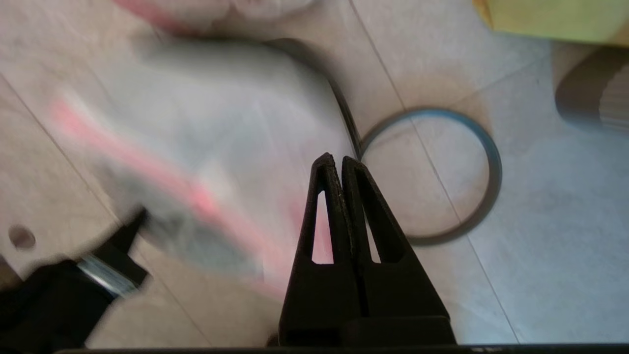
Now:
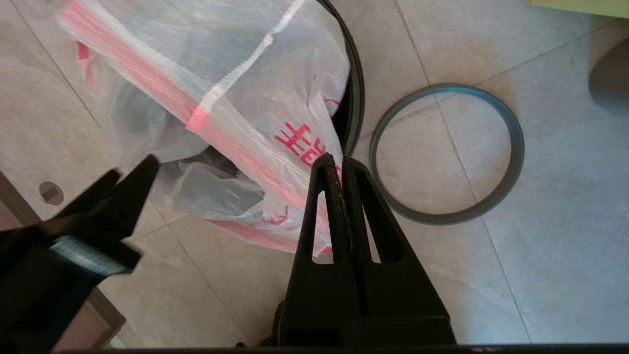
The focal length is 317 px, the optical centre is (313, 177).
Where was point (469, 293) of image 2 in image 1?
[461, 313]
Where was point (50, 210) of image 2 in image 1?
[21, 256]
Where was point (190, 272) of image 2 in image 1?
[174, 311]
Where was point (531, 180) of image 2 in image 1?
[511, 197]
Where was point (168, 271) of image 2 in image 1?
[150, 312]
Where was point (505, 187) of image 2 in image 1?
[487, 205]
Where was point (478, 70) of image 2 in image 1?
[451, 93]
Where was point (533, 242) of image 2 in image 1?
[520, 257]
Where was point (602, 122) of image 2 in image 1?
[572, 137]
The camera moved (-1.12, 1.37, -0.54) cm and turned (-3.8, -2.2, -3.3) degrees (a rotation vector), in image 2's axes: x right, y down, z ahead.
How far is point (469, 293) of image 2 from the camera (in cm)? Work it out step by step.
Match in image 1: (461, 313)
Lens distortion: small
Without the rotation = (461, 313) rotated by (3.8, 2.2, 3.3) degrees = (464, 299)
Shift in y = 299 − 293 = 6 px, too small to triangulate
Depth by eye ≈ 64.6 cm
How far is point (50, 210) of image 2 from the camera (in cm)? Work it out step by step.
Match in image 1: (21, 256)
Lens distortion: small
Without the rotation = (21, 256) rotated by (3.8, 2.2, 3.3) degrees = (43, 216)
Shift in x = 43 − 50 = -7 px, too small to triangulate
Depth by eye ≈ 74.3 cm
